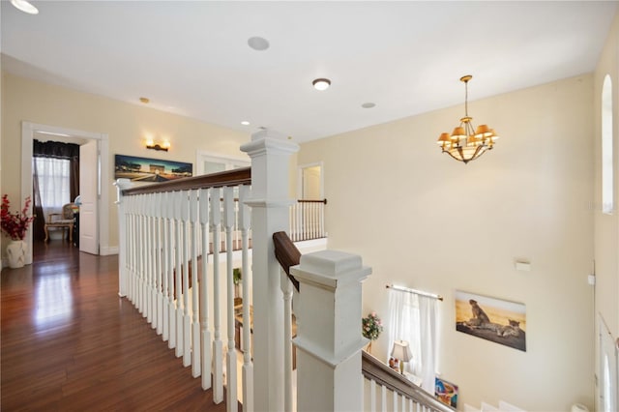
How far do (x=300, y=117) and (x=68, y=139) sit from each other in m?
5.59

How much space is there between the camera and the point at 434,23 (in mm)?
2299

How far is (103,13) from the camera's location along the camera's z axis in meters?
2.21

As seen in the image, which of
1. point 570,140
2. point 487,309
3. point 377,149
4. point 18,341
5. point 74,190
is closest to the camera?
point 18,341

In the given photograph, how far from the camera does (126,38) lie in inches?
100

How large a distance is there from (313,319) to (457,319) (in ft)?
15.5

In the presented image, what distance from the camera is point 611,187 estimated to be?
2.54m

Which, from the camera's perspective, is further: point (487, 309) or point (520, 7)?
point (487, 309)

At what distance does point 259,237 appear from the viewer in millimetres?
782

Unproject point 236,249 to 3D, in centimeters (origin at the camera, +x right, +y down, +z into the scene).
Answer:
(-111, 65, 367)

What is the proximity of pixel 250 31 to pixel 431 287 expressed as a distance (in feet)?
15.6

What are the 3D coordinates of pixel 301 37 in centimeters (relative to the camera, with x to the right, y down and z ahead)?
(-9, -175, 252)

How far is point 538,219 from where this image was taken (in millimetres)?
3479

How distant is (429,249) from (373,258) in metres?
1.19

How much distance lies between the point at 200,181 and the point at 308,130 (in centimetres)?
495

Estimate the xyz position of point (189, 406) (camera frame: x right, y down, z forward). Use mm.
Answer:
(-541, 902, 1089)

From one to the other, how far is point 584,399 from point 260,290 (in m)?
5.01

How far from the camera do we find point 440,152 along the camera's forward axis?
437 cm

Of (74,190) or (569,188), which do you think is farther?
(74,190)

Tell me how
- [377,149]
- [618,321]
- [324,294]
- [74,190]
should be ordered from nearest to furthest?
[324,294] < [618,321] < [377,149] < [74,190]

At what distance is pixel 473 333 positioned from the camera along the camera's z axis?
13.2ft

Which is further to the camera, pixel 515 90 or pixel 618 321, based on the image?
pixel 515 90

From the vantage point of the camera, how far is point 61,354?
1436 mm
